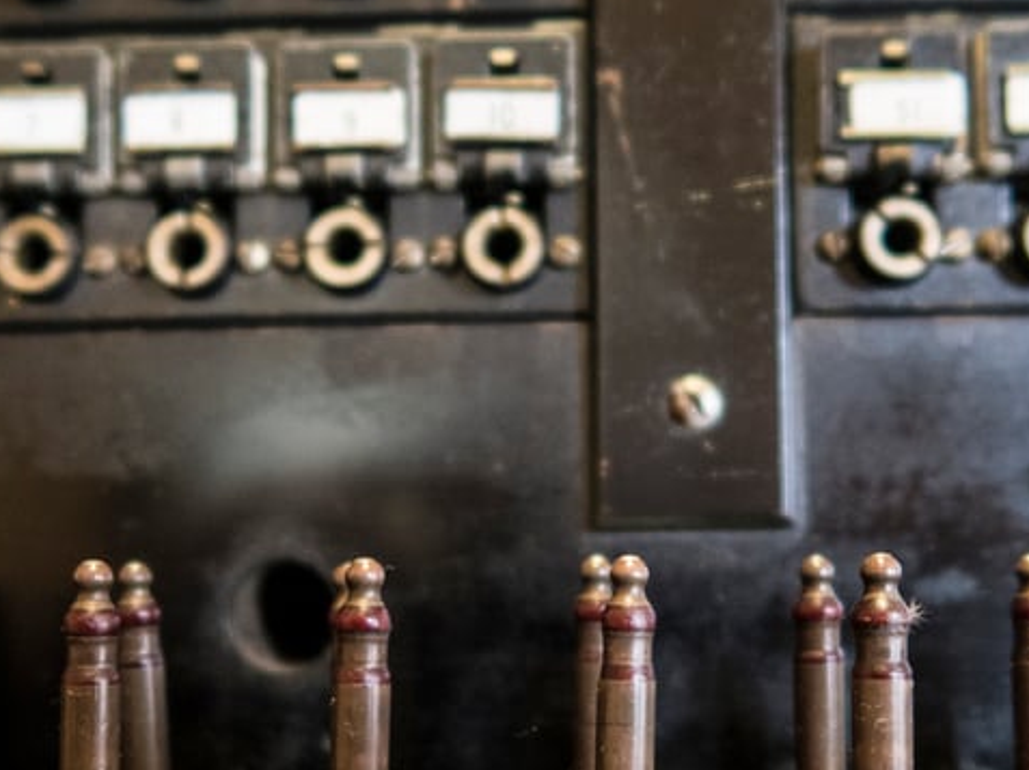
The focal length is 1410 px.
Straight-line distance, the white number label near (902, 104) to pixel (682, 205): 4 cm.
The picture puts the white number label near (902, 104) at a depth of 21 cm.
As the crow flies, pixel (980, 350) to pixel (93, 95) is 14 cm.
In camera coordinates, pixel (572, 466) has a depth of 22 cm.
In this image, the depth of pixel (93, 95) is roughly 22 cm.
